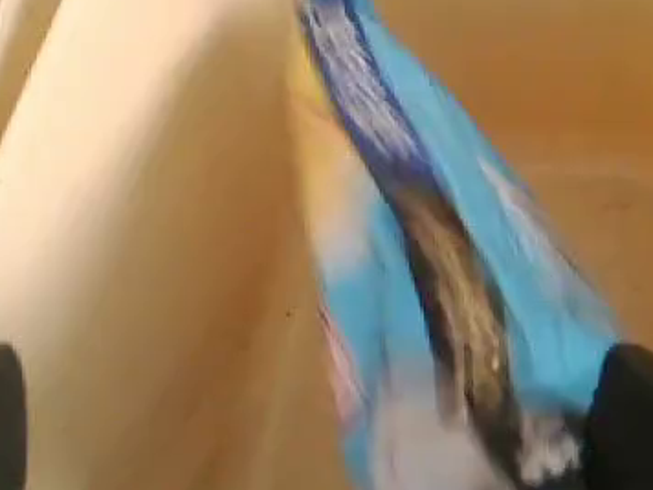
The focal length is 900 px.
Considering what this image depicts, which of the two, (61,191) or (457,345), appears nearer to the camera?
(457,345)

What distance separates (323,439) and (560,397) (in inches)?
8.16

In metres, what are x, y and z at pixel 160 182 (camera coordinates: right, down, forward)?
(-0.048, -0.018, 0.259)

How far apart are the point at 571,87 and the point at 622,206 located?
4.5 centimetres

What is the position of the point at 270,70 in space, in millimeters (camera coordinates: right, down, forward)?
(-18, -55, 284)

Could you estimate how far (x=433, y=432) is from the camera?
4.29 inches

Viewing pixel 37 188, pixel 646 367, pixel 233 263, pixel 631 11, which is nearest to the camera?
pixel 646 367

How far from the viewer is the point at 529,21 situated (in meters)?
0.26

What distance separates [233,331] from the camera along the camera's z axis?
1.037ft

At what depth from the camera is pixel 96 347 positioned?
240 millimetres

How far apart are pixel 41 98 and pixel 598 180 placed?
0.609 ft

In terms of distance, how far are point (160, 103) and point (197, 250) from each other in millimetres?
54

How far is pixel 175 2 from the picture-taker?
24.3cm

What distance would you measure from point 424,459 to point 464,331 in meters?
0.02

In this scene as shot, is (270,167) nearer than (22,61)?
No

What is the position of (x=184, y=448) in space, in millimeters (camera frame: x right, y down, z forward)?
(-45, 64, 295)

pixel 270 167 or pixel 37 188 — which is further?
pixel 270 167

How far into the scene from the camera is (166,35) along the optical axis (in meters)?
0.24

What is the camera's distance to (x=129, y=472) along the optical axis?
10.34 inches

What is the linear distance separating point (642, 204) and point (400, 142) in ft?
0.67

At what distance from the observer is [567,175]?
0.31 m

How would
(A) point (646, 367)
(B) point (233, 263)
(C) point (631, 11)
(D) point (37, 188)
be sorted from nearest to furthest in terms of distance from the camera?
1. (A) point (646, 367)
2. (D) point (37, 188)
3. (C) point (631, 11)
4. (B) point (233, 263)

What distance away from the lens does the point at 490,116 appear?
310 millimetres
